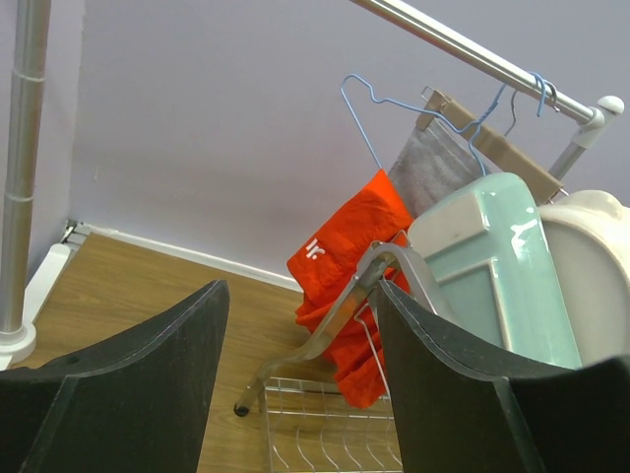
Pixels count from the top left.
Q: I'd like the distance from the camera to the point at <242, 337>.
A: approximately 694 millimetres
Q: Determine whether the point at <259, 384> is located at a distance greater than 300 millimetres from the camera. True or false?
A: true
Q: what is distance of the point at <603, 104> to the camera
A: approximately 468 millimetres
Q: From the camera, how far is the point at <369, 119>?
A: approximately 669 millimetres
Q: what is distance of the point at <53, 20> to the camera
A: approximately 461 millimetres
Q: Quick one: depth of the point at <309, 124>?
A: approximately 668 millimetres
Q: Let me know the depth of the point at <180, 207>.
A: approximately 747 millimetres
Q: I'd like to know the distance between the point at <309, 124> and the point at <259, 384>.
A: approximately 429 millimetres
